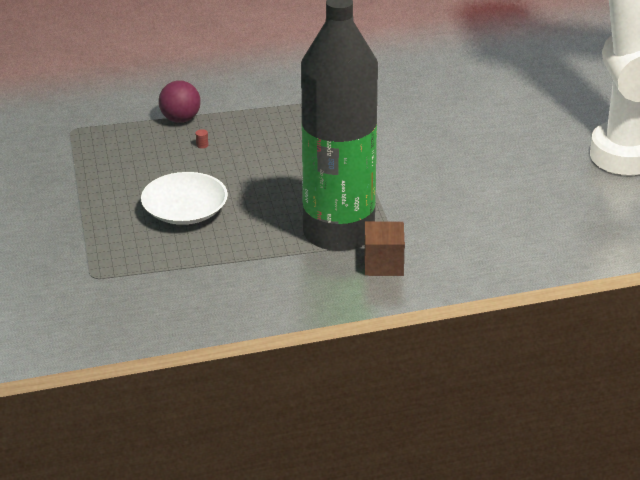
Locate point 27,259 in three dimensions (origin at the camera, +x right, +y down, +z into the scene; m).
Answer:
(-0.350, 0.023, 1.902)

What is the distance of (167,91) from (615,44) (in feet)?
1.94

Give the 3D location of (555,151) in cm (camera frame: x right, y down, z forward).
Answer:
(31.0, -11.6, 208.8)

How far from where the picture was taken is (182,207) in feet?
6.49

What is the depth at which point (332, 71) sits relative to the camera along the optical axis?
1.77 meters

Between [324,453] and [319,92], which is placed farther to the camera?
[319,92]

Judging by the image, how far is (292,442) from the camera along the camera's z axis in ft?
5.38

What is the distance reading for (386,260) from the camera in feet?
6.10

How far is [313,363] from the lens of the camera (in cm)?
158.5

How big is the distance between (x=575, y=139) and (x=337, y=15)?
49.2 cm

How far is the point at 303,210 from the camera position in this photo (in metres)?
1.92

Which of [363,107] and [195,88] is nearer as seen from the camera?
[363,107]

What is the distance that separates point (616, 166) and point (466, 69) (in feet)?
1.06

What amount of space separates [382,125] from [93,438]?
742mm

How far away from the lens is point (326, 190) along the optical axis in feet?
6.11

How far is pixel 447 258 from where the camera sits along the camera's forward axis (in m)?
1.90

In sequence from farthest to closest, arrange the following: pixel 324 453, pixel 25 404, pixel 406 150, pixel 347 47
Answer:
pixel 406 150 > pixel 347 47 > pixel 324 453 > pixel 25 404
